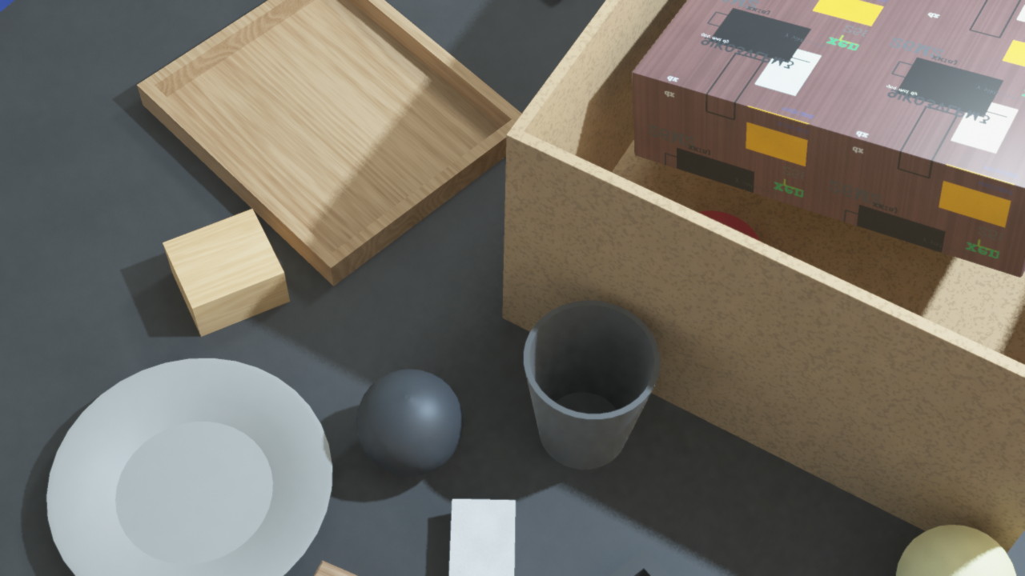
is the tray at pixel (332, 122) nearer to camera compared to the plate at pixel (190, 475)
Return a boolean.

false

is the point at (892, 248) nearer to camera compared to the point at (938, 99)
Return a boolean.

false

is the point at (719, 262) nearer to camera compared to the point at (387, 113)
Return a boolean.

true

